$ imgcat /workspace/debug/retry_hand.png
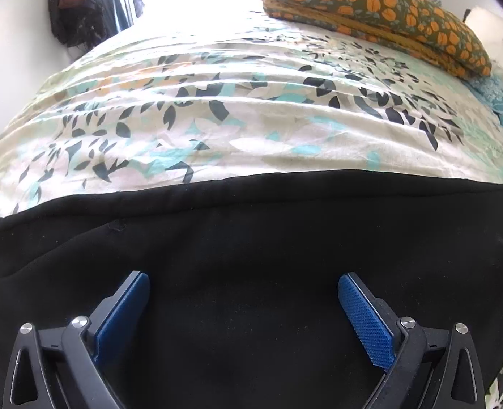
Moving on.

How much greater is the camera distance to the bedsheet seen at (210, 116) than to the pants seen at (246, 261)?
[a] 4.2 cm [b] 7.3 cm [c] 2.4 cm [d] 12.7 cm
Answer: b
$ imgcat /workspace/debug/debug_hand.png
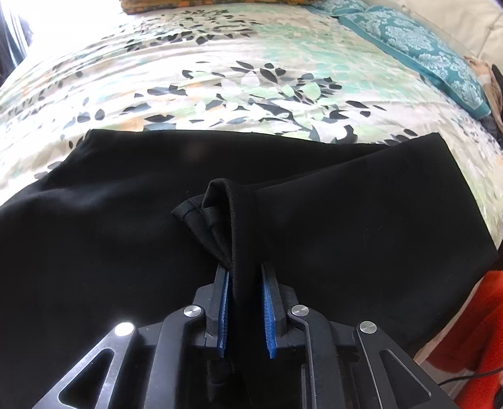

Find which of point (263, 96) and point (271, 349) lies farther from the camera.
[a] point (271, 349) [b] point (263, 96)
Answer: b
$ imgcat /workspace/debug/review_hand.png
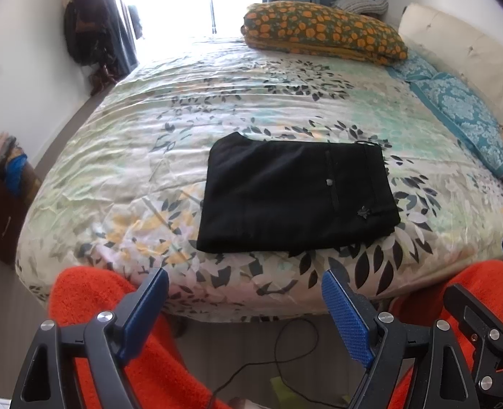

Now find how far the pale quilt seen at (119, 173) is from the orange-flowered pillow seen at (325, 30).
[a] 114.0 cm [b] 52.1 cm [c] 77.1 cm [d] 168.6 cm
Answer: a
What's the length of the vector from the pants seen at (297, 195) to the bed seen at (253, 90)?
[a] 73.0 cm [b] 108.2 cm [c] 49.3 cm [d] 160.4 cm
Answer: c
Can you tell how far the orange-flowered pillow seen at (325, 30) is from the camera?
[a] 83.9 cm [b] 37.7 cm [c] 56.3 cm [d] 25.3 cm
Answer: a
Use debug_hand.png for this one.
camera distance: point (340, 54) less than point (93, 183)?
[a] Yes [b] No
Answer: b
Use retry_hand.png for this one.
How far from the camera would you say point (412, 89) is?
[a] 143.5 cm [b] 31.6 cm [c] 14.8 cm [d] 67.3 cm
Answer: b
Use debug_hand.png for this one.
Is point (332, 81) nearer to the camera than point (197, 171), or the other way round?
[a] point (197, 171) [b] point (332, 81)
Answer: a
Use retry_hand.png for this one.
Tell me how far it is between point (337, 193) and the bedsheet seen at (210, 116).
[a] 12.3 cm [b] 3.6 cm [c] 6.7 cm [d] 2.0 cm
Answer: a
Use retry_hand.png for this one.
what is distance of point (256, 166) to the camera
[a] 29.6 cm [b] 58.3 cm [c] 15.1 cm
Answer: c
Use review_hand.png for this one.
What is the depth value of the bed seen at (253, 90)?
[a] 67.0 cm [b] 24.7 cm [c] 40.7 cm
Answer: a
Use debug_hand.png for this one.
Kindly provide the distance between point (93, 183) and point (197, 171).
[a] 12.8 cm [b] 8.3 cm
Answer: b
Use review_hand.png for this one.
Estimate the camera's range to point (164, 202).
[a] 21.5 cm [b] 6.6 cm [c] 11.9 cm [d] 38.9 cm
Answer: d
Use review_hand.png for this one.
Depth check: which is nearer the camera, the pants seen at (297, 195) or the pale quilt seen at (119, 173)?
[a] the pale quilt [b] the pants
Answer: b
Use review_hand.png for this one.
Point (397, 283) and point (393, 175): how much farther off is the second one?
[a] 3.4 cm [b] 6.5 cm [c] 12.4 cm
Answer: c
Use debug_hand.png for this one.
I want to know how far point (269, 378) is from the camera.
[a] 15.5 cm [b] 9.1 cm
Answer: b
